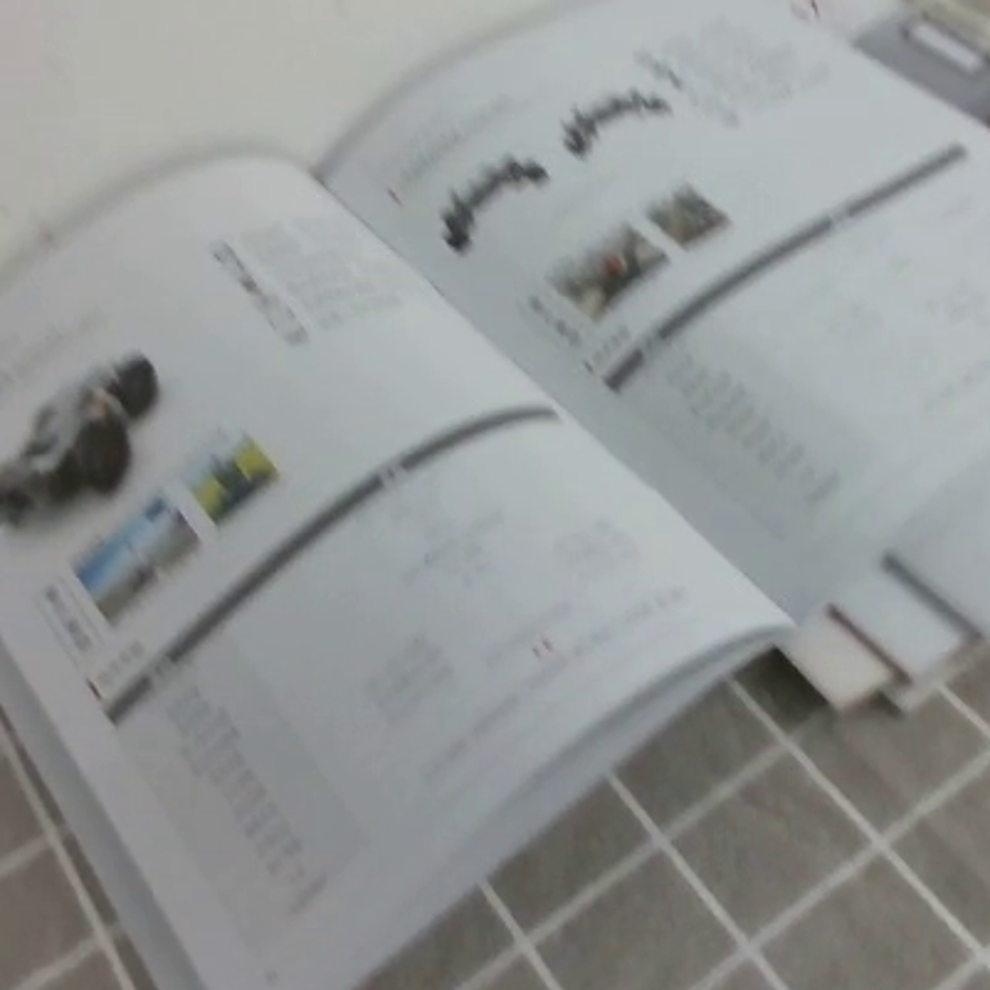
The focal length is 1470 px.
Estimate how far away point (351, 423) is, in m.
0.49
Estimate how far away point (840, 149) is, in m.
0.56
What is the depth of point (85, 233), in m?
0.56
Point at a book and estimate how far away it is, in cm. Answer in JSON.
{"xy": [336, 499], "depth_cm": 47.3}
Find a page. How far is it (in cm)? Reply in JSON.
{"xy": [314, 581], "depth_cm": 45.6}
